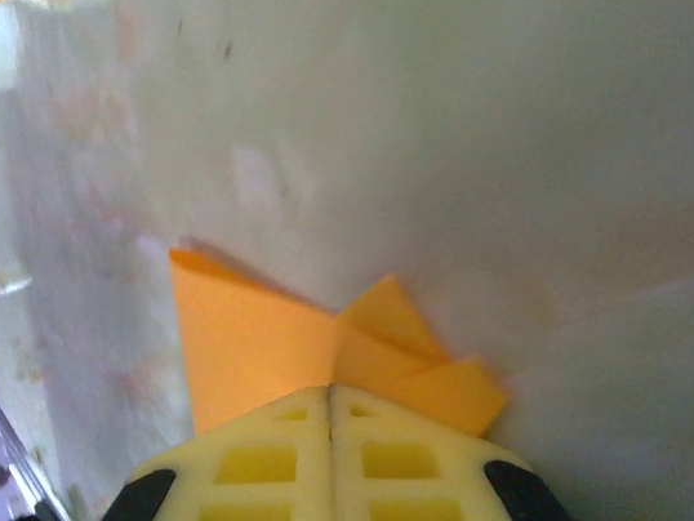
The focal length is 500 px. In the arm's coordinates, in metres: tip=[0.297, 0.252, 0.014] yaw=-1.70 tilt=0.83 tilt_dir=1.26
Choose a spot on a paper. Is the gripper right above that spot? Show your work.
Paper: at (252, 341)
Spot straight below the gripper: (341, 400)
Offset right in the image ~ -0.024 m
Offset up in the image ~ 0.004 m
Image right, in the arm's axes = (cos(yaw), sin(yaw)) = (cos(-1.70), sin(-1.70)) = (-0.129, -0.992)
Image up, in the arm's axes = (-sin(yaw), cos(yaw)) = (0.992, -0.129)
Move = offset right * image right + offset up * image up = -0.024 * (-0.129, -0.992) + 0.004 * (0.992, -0.129) = (0.007, 0.023) m
Target = tip + move = (0.297, 0.252) + (0.007, 0.023) = (0.304, 0.275) m
Length of the move = sqrt(0.007**2 + 0.023**2) = 0.024 m
Lined up (within 0.02 m)? 0.024 >= 0.02, so no
